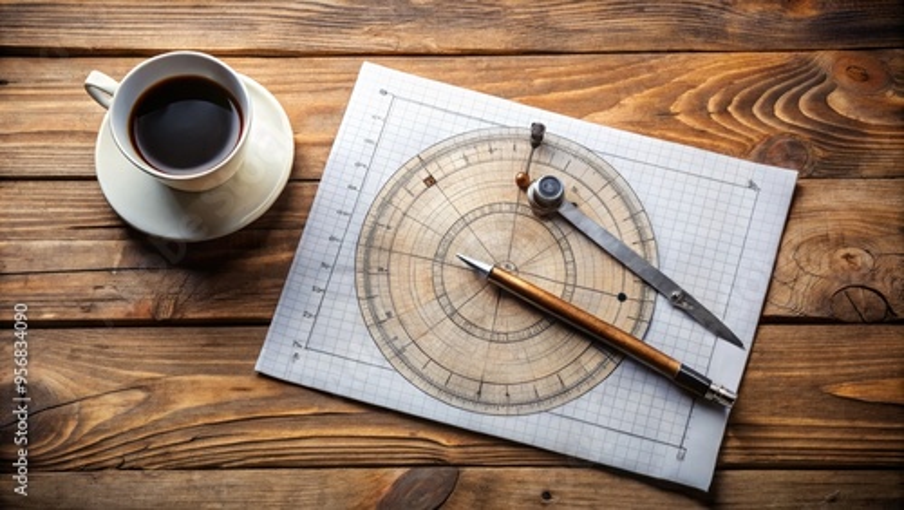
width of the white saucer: 12.5 cm
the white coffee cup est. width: 11.1 cm
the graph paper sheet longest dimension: 30.9 cm
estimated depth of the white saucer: 93.2 cm
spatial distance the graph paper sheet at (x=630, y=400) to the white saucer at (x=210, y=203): 30.7 cm
